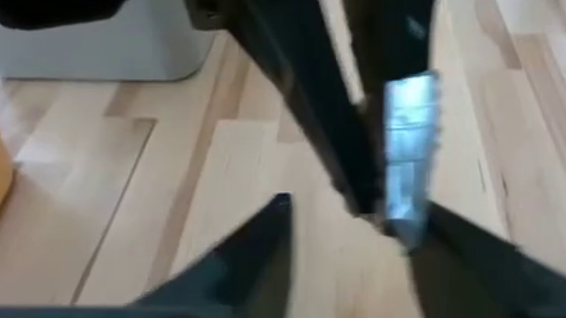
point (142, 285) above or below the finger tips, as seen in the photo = below
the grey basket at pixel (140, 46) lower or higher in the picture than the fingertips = higher
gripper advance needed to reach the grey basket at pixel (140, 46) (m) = 0.226
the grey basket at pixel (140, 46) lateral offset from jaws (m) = left 0.132
